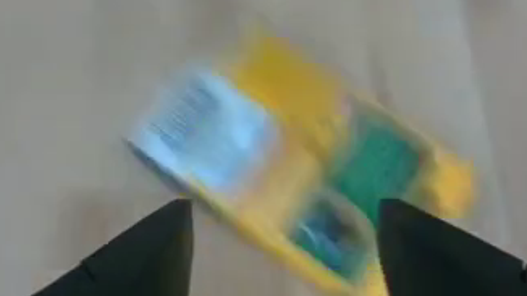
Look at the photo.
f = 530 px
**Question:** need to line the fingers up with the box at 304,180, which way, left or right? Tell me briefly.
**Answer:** My answer: right.

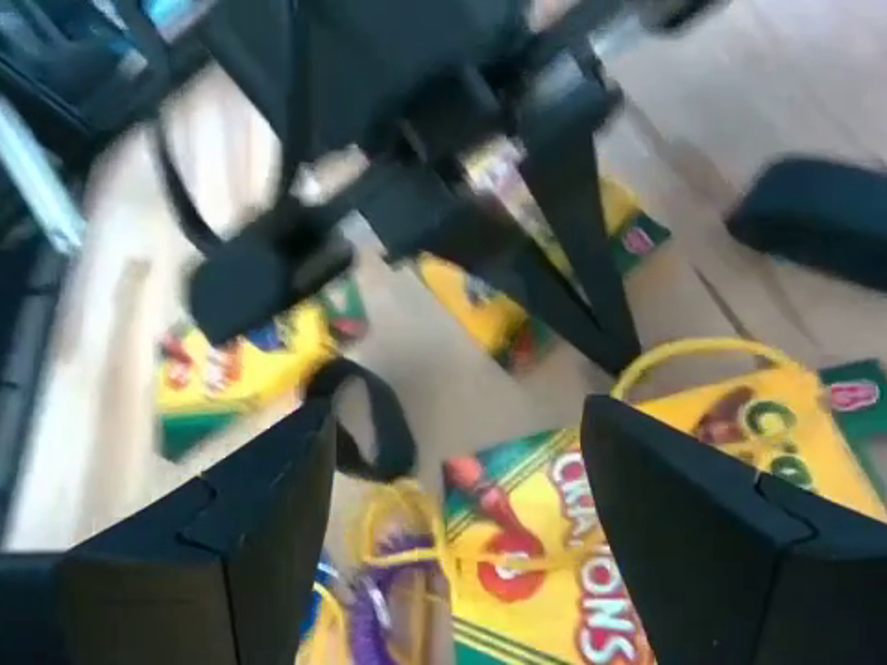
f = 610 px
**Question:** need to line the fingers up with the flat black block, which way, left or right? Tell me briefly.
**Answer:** My answer: right.

